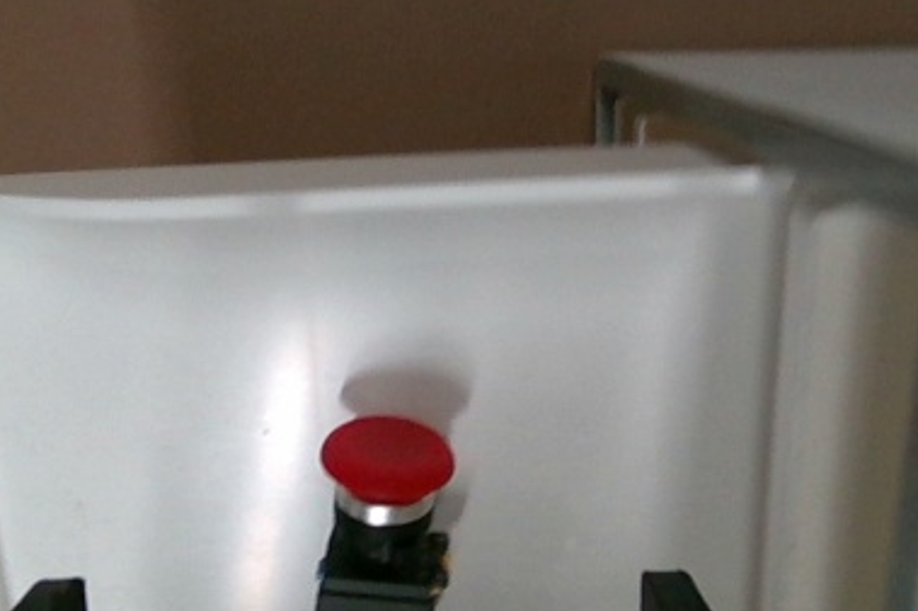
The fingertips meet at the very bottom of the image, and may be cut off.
> In this image, is the red button less than 79mm from the tips of the fingers? Format: JSON
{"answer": false}
